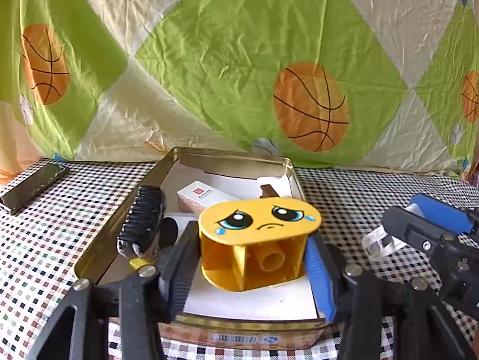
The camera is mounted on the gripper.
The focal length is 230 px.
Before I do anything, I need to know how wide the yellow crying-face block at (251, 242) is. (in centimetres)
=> That'd be about 5.0 cm.
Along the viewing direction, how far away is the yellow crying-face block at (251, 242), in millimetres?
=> The camera is 94 mm from the yellow crying-face block at (251, 242).
